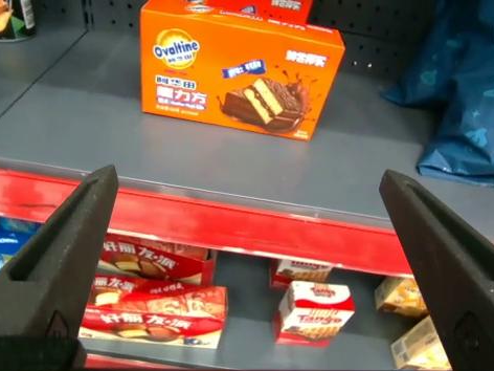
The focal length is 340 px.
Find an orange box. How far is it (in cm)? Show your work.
Position in the image: (240, 68)
Endpoints: (141, 52), (330, 86)
Span in the image = √((330 − 141)² + (86 − 52)²) = 192 px
Physical span ≈ 18.8 cm
Depth = focal length × physical span ÷ span in the image = 340 × 18.8 ÷ 192 = 33.3 cm
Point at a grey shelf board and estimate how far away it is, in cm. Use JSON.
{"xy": [198, 160], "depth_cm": 33.0}
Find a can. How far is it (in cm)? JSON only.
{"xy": [4, 21], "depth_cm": 41.3}
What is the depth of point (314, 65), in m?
0.33
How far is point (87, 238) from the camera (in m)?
0.10
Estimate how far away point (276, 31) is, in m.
0.31
